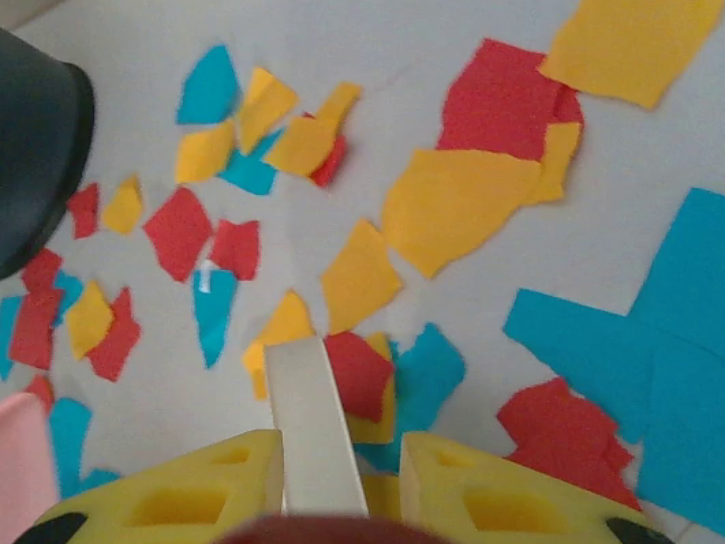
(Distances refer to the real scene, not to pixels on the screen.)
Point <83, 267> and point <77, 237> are 1.3in apart.
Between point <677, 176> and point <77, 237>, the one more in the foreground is point <677, 176>.
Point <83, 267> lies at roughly 16.6in from the camera.
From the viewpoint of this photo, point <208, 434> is 12.2in away.
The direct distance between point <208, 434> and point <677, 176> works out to 10.6in.
